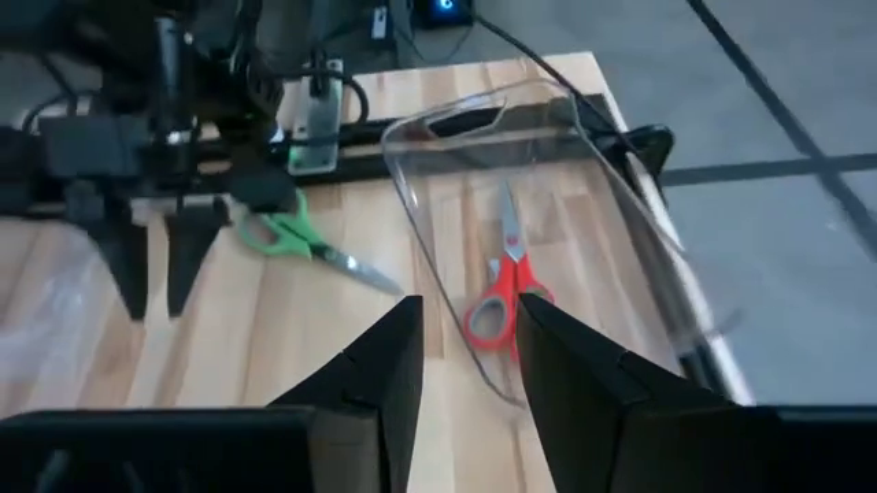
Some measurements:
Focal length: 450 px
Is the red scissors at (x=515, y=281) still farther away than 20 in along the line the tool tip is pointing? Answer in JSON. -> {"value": false}
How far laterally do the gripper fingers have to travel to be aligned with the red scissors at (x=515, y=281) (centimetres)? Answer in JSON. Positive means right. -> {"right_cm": 5.7}
